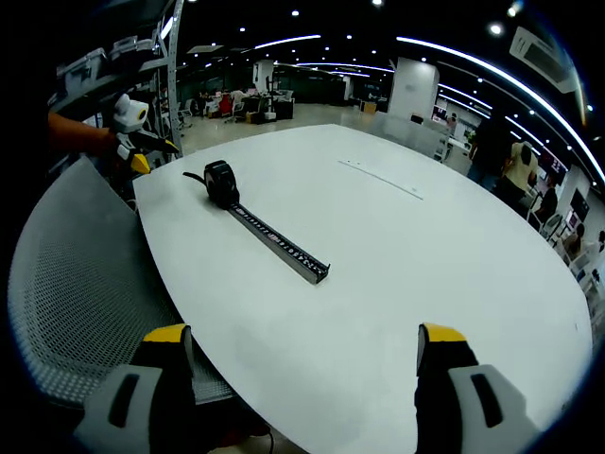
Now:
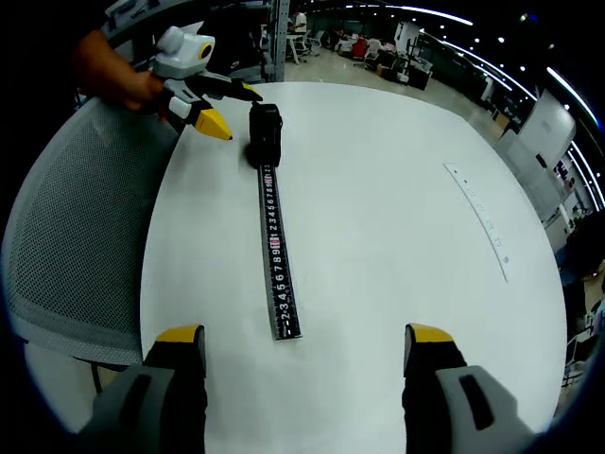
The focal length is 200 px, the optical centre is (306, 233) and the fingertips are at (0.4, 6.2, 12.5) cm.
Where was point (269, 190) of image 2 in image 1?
[246, 216]
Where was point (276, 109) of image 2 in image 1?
[223, 163]
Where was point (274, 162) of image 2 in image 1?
[236, 200]
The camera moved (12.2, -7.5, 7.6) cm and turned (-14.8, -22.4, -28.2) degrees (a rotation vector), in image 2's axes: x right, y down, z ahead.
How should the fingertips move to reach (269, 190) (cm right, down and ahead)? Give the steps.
Match in image 1: (246, 216)
Lens distortion: small
With the camera's turn undone = (246, 216) rotated by (14.8, 22.4, 28.2) degrees = (351, 156)
Disparity in x = 351 − 269 = 82 px
Pixels from centre = 351 − 306 = 45 px
Depth = (focal length × move right − pixels from centre × move ahead) ÷ disparity = (200 × 12.2 − 45 × 7.6) ÷ 82 = (2440 − 342) ÷ 82 = 2098 ÷ 82 = 25.6 cm
Right of the camera ≈ -4.8 cm
Down from the camera ≈ -5.7 cm
Offset = (right, down, depth) − fingertips = (-4.8, -5.7, 25.6) − (0.4, 6.2, 12.5) = (-5.2, -11.9, 13.1) cm
Would closing now pinch that exact spot? no
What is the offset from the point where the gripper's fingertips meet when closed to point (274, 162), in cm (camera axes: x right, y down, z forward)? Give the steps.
Match in image 1: (236, 200)
Lens distortion: small
With the camera's turn undone = (236, 200) rotated by (14.8, 22.4, 28.2) degrees = (350, 135)
Disparity in x = 350 − 274 = 76 px
Pixels from centre = 350 − 306 = 44 px
Depth = (focal length × move right − pixels from centre × move ahead) ÷ disparity = (200 × 12.2 − 44 × 7.6) ÷ 76 = (2440 − 334.4) ÷ 76 = 2105.6 ÷ 76 = 27.7 cm
Right of the camera ≈ -4.6 cm
Down from the camera ≈ -10.5 cm
Offset = (right, down, depth) − fingertips = (-4.6, -10.5, 27.7) − (0.4, 6.2, 12.5) = (-5.0, -16.7, 15.2) cm
Would closing now pinch that exact spot? no
